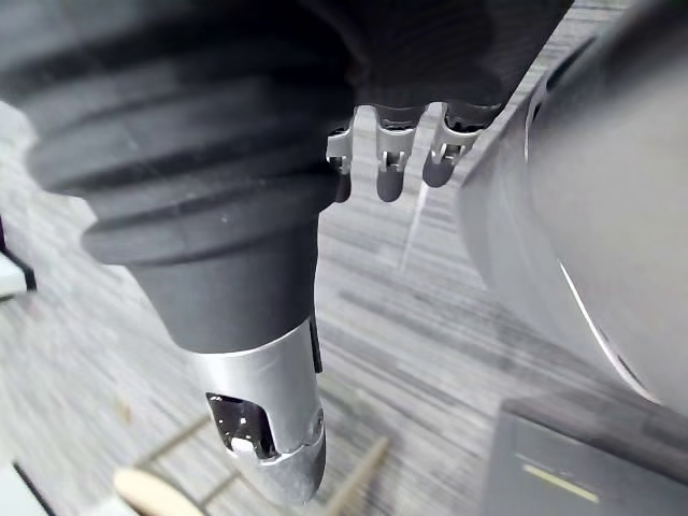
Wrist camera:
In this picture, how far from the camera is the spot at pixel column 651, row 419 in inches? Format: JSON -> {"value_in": 19.6}
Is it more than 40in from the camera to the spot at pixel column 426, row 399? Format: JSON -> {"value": false}
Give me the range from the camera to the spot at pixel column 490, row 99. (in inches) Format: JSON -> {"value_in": 3.8}
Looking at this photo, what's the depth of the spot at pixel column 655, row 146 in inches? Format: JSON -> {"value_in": 2.9}
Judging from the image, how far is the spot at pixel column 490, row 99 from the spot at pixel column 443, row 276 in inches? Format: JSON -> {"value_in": 22.2}
